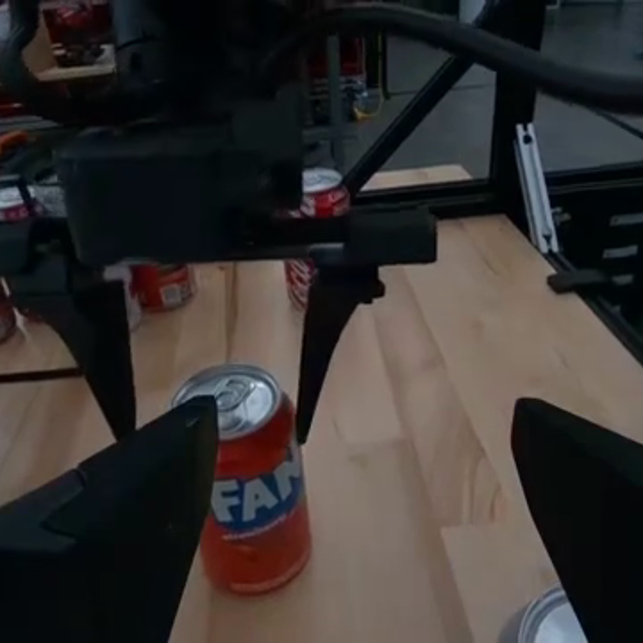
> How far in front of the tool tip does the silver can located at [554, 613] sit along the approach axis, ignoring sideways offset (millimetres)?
125
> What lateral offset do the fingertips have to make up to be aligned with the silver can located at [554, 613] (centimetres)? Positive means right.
10.8
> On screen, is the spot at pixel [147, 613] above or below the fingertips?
below
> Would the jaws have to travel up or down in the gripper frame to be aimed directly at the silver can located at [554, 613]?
down
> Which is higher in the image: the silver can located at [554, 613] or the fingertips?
the fingertips
